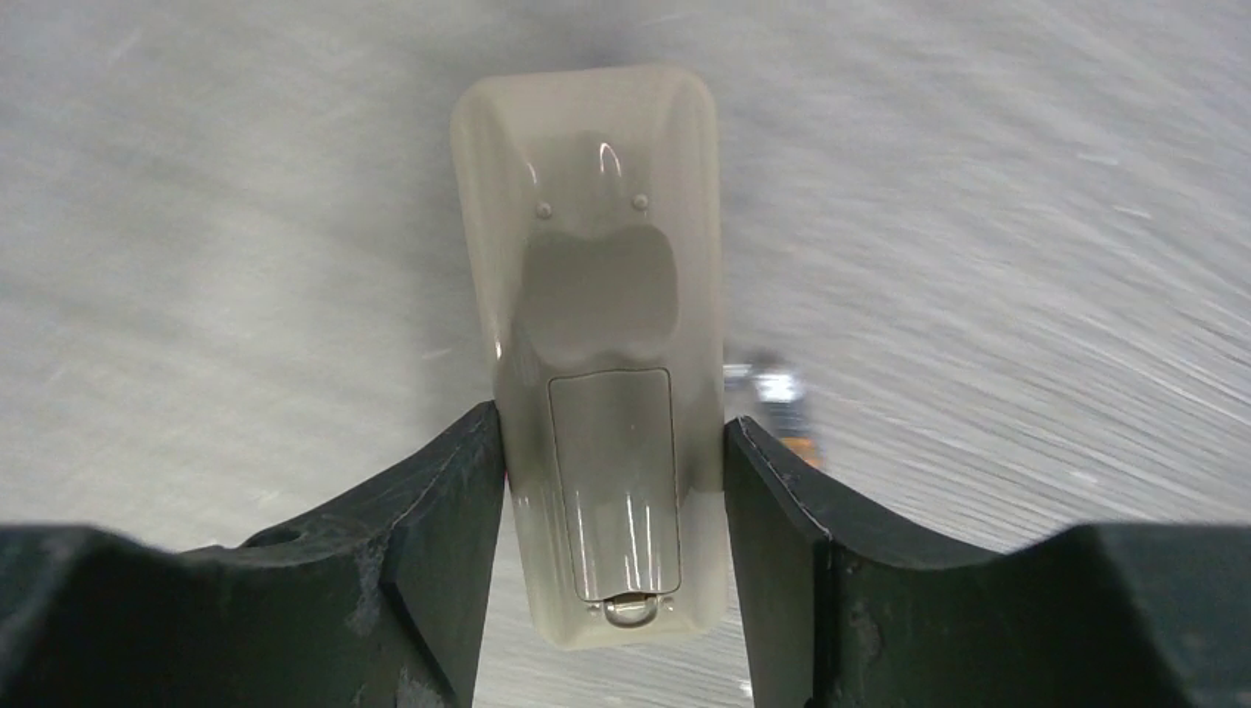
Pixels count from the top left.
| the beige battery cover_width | 2 inches |
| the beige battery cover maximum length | 5 inches |
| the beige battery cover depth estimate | 4 inches |
